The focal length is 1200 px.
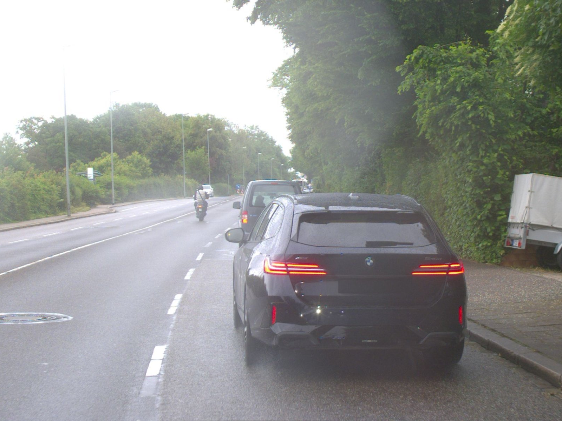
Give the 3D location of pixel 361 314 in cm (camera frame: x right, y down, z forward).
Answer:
(61, 78, 911)

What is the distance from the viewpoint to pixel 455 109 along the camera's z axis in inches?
888

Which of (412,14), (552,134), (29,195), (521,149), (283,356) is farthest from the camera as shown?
(29,195)

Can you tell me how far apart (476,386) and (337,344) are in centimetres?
110

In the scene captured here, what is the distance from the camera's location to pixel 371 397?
9.09 m

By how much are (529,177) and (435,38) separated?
292 inches

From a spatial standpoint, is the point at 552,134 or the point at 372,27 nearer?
the point at 552,134

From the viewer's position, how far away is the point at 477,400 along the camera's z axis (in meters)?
9.10

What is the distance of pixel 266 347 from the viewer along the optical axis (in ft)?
29.8

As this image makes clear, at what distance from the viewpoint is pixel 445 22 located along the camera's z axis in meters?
27.6

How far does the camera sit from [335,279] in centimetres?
914

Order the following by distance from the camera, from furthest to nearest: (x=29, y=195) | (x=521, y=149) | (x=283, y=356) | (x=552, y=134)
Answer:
1. (x=29, y=195)
2. (x=552, y=134)
3. (x=521, y=149)
4. (x=283, y=356)

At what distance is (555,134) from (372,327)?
15889 millimetres

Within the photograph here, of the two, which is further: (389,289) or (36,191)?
(36,191)

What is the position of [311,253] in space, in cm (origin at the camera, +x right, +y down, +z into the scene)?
(23, 33, 918)

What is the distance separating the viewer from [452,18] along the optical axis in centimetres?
2789

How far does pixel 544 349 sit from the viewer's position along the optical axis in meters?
10.9

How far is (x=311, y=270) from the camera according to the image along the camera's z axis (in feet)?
30.0

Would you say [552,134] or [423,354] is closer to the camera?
[423,354]

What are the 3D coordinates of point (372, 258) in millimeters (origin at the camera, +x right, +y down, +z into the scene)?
(691, 365, 9153)

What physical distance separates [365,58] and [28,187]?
3533cm

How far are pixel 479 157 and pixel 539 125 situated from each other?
125 cm

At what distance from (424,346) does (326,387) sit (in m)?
0.82
